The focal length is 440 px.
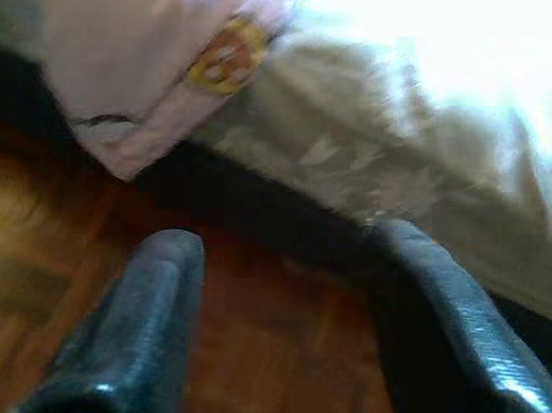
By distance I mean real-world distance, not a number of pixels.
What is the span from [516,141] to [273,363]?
0.564 metres

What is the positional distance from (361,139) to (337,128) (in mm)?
29

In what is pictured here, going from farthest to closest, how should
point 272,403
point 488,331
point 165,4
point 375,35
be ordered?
1. point 272,403
2. point 375,35
3. point 165,4
4. point 488,331

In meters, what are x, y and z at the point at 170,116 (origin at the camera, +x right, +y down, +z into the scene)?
(-0.113, -0.094, 0.455)

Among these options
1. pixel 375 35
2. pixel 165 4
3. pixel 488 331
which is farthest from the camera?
pixel 375 35

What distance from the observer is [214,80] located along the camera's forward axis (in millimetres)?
414

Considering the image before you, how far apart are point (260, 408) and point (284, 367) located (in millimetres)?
86

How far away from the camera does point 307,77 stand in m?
0.418

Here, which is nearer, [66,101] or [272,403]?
[66,101]

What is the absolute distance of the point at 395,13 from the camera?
1.494 feet

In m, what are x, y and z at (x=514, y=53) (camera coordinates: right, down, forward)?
(0.282, -0.181, 0.530)

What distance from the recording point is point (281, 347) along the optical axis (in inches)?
32.39

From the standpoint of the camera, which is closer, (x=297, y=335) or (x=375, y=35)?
(x=375, y=35)

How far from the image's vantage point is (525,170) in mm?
494

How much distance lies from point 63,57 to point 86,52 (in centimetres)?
3.2

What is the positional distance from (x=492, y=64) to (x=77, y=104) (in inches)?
18.49

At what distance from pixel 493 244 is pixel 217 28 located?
421 millimetres

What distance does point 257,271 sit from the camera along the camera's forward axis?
83.4cm

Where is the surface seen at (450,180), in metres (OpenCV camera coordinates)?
(0.191, -0.028, 0.484)

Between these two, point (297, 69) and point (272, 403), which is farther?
point (272, 403)

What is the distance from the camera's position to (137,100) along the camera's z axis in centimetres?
44.4

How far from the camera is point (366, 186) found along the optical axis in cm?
51.9

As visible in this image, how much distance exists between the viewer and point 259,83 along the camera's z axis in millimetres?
420
